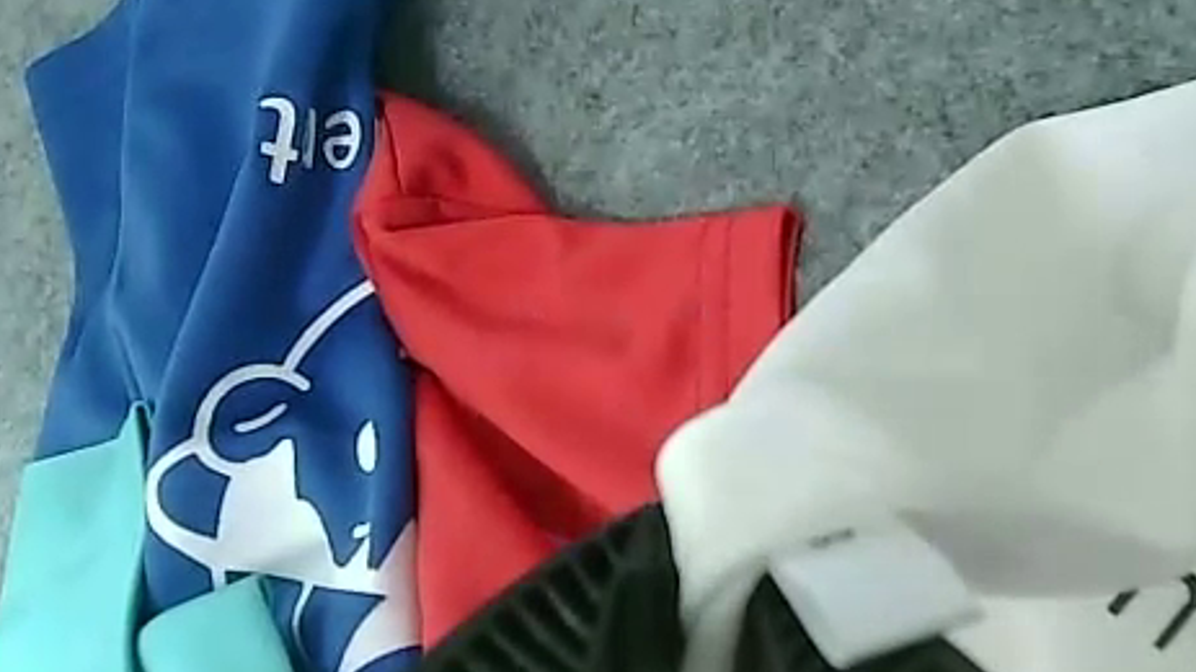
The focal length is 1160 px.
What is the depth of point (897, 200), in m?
0.229
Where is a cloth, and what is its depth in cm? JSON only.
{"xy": [564, 337], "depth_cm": 24.0}
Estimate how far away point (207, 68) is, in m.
0.290
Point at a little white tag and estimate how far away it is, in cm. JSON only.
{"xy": [874, 593], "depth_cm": 11.0}
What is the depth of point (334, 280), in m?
0.264
